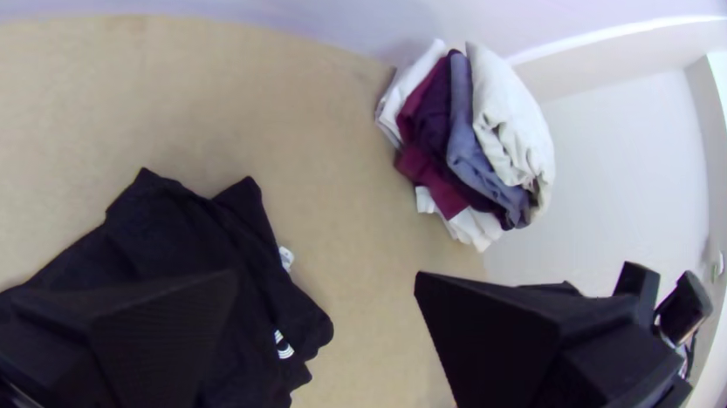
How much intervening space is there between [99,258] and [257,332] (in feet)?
0.409

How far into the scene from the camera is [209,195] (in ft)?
0.708

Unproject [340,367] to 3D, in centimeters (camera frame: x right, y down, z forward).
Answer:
(-2.0, 17.6, 29.0)

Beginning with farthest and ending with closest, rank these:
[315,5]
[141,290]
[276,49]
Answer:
1. [315,5]
2. [276,49]
3. [141,290]

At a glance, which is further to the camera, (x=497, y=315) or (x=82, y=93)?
(x=82, y=93)

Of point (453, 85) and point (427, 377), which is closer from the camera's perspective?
point (453, 85)

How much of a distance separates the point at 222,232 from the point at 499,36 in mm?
703

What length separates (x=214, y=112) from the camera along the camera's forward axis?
0.745 ft

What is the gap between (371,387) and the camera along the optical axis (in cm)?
32.0

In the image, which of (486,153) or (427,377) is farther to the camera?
(427,377)

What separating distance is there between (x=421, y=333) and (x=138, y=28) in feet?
1.654

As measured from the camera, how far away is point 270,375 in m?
0.203

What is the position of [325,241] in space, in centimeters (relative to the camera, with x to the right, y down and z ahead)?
(-3.8, 3.7, 30.0)

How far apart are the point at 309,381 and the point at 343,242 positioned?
149 mm

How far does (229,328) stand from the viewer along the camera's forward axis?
0.604 feet

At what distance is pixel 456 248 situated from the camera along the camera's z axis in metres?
0.532

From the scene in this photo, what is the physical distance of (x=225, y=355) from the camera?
0.182 meters

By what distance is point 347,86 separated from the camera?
0.369m

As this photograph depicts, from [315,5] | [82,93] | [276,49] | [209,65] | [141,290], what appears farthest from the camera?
[315,5]

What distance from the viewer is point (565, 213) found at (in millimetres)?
918

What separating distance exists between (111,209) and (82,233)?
0.093 feet

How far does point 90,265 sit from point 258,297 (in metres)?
0.123

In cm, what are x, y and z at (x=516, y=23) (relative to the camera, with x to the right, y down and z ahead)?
(34.8, -38.8, 50.9)
